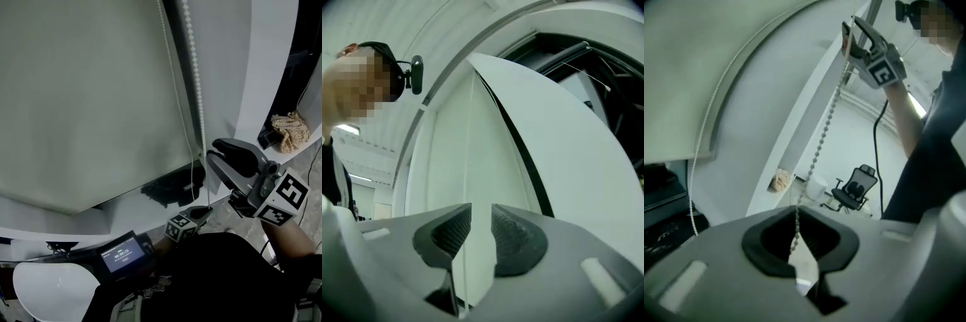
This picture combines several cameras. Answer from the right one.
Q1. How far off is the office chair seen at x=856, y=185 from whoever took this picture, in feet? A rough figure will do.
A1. The office chair seen at x=856, y=185 sits about 6 feet away.

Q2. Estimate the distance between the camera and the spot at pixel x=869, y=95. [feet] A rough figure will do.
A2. About 6 feet.

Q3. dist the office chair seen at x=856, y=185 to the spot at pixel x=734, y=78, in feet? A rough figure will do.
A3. Estimated: 8 feet.

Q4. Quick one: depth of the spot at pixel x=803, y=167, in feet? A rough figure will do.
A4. 8 feet, roughly.

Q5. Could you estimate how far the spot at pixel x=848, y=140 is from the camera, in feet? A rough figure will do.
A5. About 8 feet from the camera.

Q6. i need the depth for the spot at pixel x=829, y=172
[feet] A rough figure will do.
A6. 8 feet.

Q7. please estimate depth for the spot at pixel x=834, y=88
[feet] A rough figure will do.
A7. The spot at pixel x=834, y=88 sits about 3 feet away.

